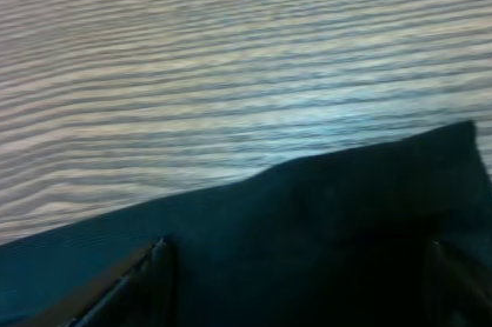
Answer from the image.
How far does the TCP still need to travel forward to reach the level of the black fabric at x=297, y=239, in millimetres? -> Looks like 9 millimetres.
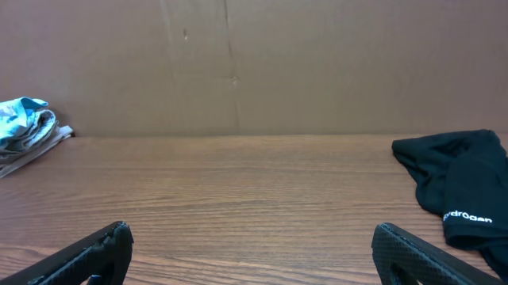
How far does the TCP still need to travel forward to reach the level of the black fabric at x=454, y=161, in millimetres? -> Looks like 283 millimetres.
